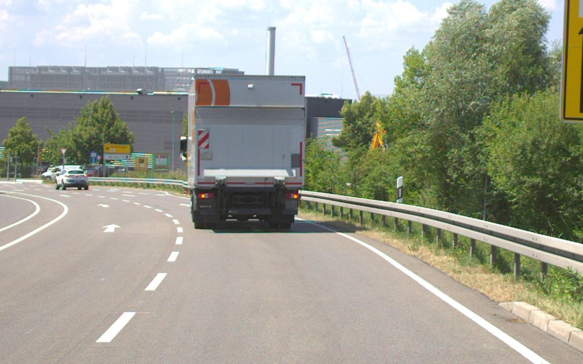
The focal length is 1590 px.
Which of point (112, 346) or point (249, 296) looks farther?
point (249, 296)

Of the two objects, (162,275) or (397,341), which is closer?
(397,341)

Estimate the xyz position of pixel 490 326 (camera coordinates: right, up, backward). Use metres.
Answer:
(1.92, -1.38, -15.28)

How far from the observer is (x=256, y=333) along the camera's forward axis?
1458cm

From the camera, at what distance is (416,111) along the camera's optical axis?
70.9m

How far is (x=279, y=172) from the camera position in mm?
36002

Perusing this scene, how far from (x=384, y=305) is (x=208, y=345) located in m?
4.26

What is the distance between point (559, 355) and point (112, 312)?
17.9 feet

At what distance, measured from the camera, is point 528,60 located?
67549 millimetres

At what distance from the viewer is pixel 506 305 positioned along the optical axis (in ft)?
58.2

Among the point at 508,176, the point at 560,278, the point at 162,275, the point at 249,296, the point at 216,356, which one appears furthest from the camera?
the point at 508,176

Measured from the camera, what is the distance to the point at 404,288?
2012cm

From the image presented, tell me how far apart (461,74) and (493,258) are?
143ft

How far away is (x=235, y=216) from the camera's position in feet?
127

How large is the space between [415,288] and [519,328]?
4.98m

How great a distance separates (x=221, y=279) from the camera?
70.3ft

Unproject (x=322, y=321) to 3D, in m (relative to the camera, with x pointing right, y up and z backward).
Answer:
(0.30, -1.36, -15.66)

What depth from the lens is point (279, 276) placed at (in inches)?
875

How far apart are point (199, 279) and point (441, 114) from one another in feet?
161

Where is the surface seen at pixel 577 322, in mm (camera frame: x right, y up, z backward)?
(2584, -1262, -14306)

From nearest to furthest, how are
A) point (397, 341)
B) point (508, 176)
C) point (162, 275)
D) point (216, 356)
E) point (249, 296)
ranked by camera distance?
point (216, 356) → point (397, 341) → point (249, 296) → point (162, 275) → point (508, 176)

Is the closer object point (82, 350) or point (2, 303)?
point (82, 350)

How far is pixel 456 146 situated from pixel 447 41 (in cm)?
604
